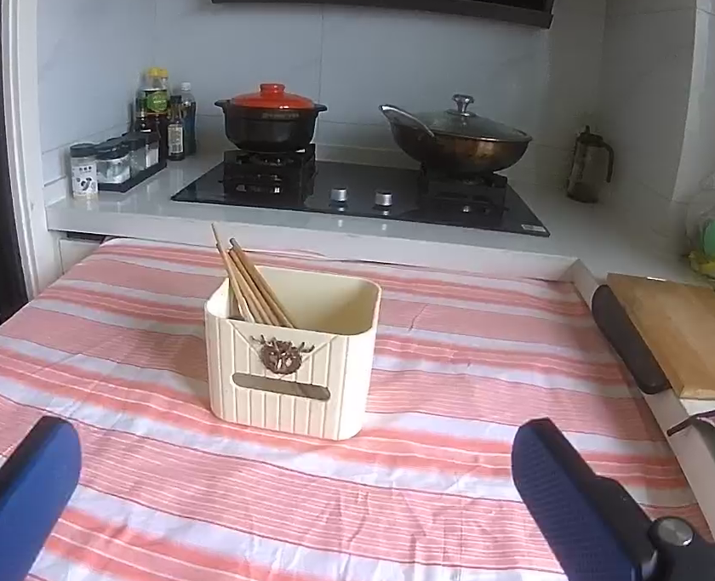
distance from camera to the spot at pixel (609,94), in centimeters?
About 120.3 cm.
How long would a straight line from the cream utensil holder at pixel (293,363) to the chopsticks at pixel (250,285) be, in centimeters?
12.6 cm or so.
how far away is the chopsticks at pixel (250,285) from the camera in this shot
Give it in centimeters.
Approximately 56.2 cm.
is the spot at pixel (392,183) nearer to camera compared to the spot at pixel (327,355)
No
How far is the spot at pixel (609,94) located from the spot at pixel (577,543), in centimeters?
About 139.7 cm, straight-line.
